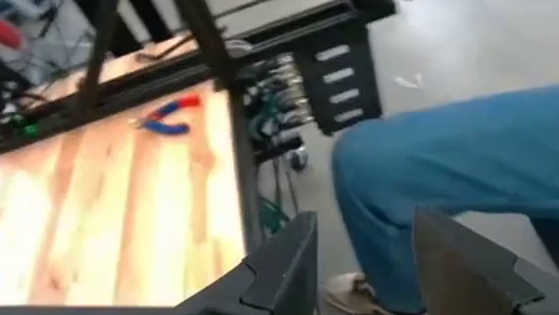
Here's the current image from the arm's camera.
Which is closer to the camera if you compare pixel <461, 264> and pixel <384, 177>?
pixel <461, 264>
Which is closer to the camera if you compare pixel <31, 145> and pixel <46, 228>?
pixel <46, 228>
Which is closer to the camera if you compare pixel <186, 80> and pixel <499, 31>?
pixel <186, 80>
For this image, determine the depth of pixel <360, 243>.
0.634 metres
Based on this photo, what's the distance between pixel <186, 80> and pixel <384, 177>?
0.331 metres
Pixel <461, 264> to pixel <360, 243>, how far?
0.582 metres
